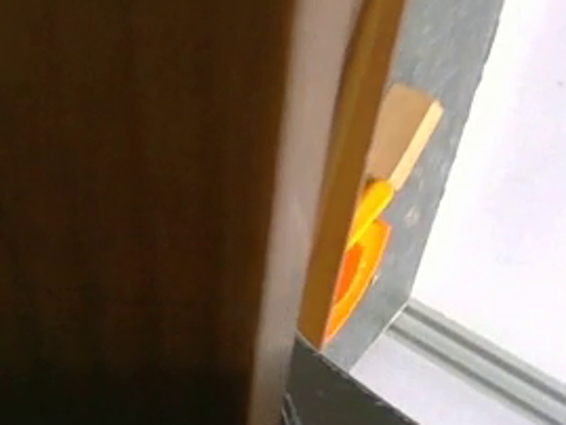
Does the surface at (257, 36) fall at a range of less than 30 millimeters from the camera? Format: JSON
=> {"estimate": false}
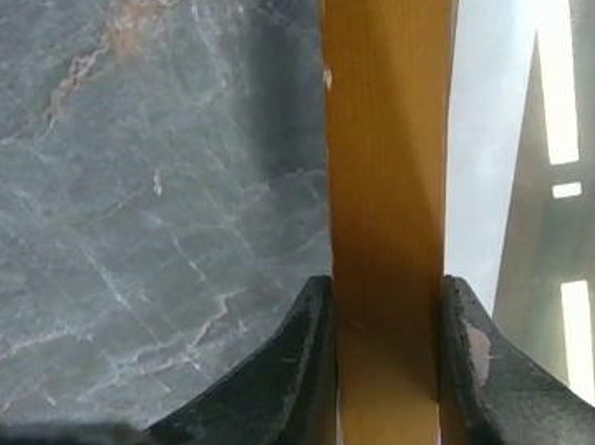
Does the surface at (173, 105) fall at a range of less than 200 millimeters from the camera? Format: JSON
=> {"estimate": true}
